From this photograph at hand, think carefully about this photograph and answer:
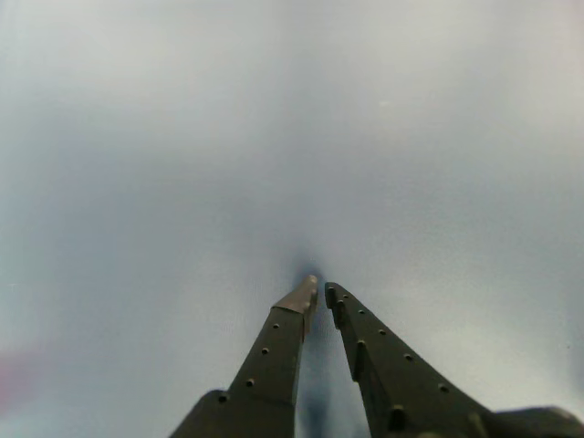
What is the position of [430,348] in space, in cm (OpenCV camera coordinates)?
(7.7, 6.9, 11.9)

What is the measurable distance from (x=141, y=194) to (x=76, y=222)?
4.1 centimetres

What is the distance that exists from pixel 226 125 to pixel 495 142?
0.14 metres

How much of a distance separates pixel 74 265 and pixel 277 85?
14.9cm

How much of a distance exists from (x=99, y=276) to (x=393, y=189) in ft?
0.54

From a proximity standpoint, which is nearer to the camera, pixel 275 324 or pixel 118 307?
pixel 275 324

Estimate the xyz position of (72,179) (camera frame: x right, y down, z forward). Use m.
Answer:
(-0.117, -0.022, 0.122)

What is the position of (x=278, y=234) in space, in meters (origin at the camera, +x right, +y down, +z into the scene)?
(-0.004, 0.009, 0.120)

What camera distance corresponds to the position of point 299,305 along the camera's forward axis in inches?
3.72

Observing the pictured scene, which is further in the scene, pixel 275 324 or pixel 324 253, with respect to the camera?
pixel 324 253

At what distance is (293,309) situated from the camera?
92mm

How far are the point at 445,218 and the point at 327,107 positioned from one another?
3.31 inches

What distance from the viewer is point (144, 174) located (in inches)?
4.77

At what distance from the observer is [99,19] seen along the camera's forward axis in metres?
0.12

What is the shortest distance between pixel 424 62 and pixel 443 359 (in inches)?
6.13

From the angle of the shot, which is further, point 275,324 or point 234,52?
point 234,52

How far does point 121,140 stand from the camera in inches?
4.76

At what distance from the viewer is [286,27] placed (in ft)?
0.38

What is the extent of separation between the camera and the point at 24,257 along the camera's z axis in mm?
124

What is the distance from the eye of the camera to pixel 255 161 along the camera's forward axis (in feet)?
0.39

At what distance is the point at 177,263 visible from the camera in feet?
0.40
